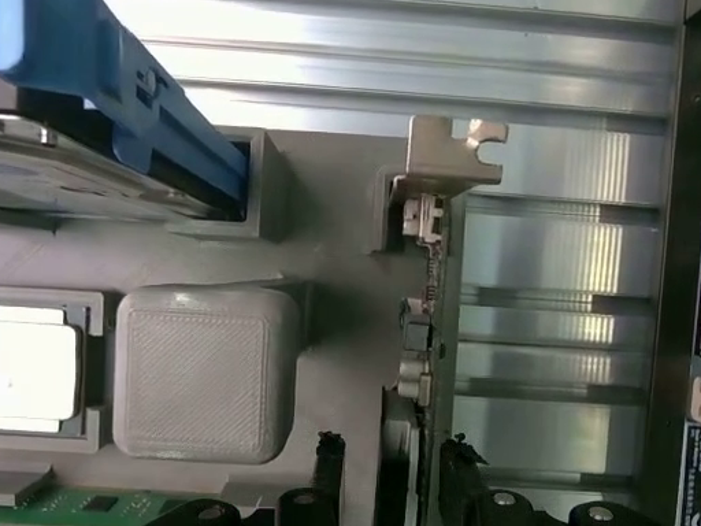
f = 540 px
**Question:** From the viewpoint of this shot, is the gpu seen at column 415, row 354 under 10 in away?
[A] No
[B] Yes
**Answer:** B

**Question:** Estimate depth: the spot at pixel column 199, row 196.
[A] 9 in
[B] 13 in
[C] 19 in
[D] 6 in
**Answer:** D

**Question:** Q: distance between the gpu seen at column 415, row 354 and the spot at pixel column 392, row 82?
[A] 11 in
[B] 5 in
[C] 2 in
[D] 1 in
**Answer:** B

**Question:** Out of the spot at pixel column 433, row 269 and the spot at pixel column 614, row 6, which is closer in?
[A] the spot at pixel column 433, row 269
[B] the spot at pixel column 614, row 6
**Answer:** A

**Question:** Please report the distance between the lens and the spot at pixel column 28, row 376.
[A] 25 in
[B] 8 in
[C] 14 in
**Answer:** B

